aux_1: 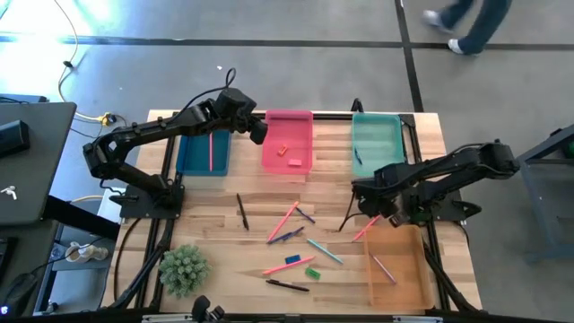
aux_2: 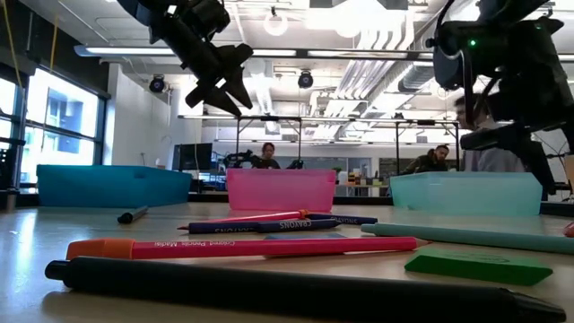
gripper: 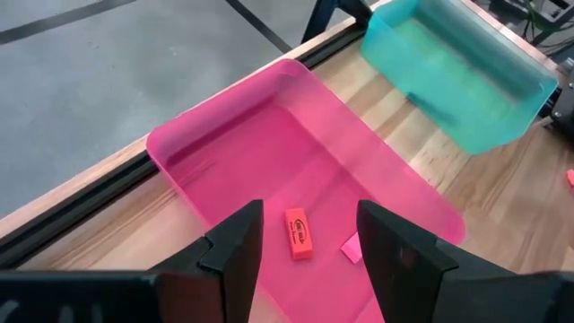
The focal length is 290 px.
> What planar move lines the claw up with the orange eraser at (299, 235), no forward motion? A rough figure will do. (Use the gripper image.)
left: 0 millimeters / down: 114 millimeters
